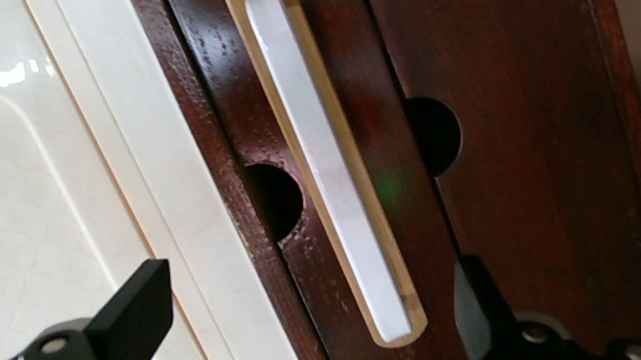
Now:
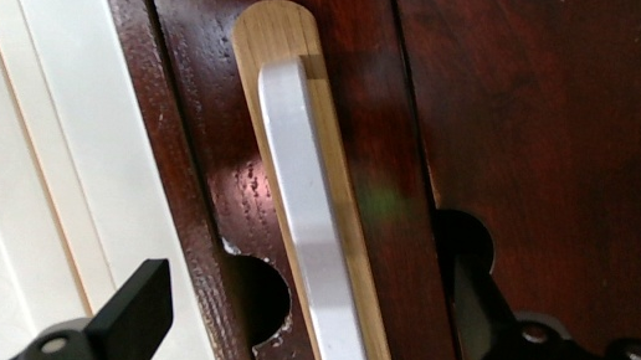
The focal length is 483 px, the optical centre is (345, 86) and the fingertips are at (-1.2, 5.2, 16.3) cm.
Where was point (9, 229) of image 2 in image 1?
[65, 172]
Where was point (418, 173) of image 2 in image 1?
[386, 72]
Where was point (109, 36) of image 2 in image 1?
[123, 0]
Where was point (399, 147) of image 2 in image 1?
[367, 52]
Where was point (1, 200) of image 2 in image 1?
[57, 149]
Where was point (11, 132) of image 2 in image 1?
[57, 92]
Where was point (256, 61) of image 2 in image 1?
out of view
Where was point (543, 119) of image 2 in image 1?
[479, 12]
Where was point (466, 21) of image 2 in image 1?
out of view
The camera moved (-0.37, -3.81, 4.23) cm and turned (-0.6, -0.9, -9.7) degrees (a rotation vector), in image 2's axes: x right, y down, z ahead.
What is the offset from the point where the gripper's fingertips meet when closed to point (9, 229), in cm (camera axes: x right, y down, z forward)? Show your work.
In image 1: (65, 172)
Lens distortion: small
Without the rotation = (65, 172) rotated by (0.6, 0.9, 9.7) degrees = (65, 119)
Disparity in y = 119 - 229 = -110 px
Pixels from centre = 119 - 86 = 33 px
Depth = (focal length * move down - pixels from centre * move ahead) / disparity = (483 * (-3.81) - 33 * 4.23) / (-110) = (-1840.23 - 139.59) / (-110) = -1979.82 / (-110) = 18.0 cm
Right of the camera = (x - centre x) * depth / focal length = (9 - 345) * 18.0 / 483 = -12.5 cm
Down from the camera = (y - centre y) * depth / focal length = (229 - 86) * 18.0 / 483 = 5.3 cm
Offset = (right, down, depth) - fingertips = (-12.5, 5.3, 18.0) - (-1.2, 5.2, 16.3) = (-11.3, 0.1, 1.7) cm
Would closing now pinch that exact spot? no
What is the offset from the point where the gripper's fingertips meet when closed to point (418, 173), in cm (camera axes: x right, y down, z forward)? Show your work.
In image 1: (386, 72)
Lens distortion: small
Without the rotation = (386, 72) rotated by (0.6, 0.9, 9.7) degrees = (396, 75)
Disparity in y = 75 - 173 = -98 px
Pixels from centre = 75 - 86 = -11 px
Depth = (focal length * move down - pixels from centre * move ahead) / disparity = (483 * (-3.81) - (-11) * 4.23) / (-98) = (-1840.23 - (-46.53)) / (-98) = -1793.7 / (-98) = 18.3 cm
Right of the camera = (x - centre x) * depth / focal length = (418 - 345) * 18.3 / 483 = 2.8 cm
Down from the camera = (y - centre y) * depth / focal length = (173 - 86) * 18.3 / 483 = 3.3 cm
Offset = (right, down, depth) - fingertips = (2.8, 3.3, 18.3) - (-1.2, 5.2, 16.3) = (4.0, -1.9, 2.0) cm
Would closing now pinch that exact spot? no
